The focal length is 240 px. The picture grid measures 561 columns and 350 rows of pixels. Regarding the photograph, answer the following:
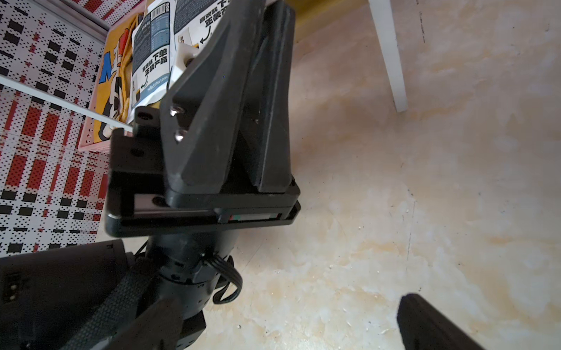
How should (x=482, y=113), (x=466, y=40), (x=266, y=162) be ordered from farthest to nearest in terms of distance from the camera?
(x=466, y=40)
(x=482, y=113)
(x=266, y=162)

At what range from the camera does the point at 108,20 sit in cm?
70.0

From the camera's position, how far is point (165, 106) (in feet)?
0.437

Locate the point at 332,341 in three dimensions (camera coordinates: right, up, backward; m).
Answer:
(0.060, -0.177, -0.264)

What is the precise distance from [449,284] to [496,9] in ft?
0.898

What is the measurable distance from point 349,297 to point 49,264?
0.848ft

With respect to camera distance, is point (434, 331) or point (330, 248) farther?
point (330, 248)

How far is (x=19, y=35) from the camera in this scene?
593 millimetres

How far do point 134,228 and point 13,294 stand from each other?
0.074 metres

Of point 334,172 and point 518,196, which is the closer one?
point 518,196

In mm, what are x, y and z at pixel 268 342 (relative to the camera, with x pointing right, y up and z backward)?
(-15, -206, -306)

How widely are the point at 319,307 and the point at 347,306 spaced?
1.40 inches

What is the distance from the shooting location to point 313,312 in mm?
282

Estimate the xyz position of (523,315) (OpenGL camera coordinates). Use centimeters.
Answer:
(20.3, -10.9, -18.9)

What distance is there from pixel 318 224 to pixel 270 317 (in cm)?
13.3

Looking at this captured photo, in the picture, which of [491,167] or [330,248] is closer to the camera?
[491,167]

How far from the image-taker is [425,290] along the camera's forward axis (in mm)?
229

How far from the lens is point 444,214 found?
0.235 meters

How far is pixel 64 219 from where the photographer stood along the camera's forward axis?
64.2cm

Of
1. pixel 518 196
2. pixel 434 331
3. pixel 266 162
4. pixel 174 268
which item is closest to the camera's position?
pixel 434 331

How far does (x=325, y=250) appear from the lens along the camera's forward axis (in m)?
0.291

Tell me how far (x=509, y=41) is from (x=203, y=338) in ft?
1.723

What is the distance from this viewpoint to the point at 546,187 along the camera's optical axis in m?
0.199
